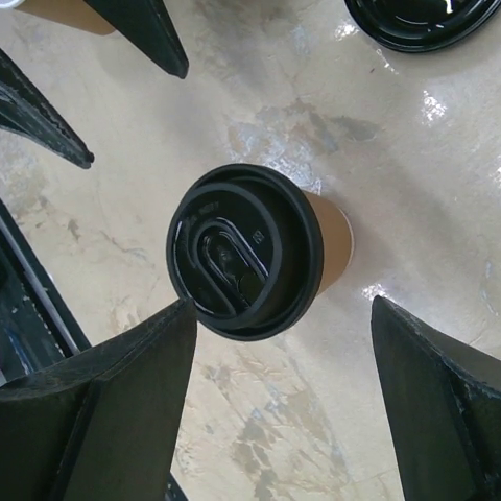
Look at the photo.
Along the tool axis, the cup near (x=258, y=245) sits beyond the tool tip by four centimetres.
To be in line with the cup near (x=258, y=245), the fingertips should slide one centimetre left.
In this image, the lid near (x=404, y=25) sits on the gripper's right.
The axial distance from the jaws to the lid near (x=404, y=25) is sixteen centimetres.
